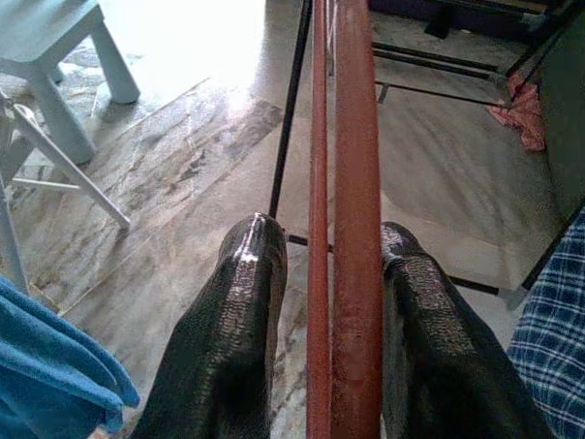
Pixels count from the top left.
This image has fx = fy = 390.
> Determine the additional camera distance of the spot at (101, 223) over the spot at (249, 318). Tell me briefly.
The spot at (101, 223) is 32 inches farther back.
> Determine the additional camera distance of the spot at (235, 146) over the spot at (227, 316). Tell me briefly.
The spot at (235, 146) is 38 inches farther back.
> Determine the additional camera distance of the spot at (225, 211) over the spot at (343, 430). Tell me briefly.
The spot at (225, 211) is 33 inches farther back.
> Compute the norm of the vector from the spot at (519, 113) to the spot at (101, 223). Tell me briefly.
Close to 44 inches.
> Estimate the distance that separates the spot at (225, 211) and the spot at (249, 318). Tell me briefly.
Best guess: 34 inches.
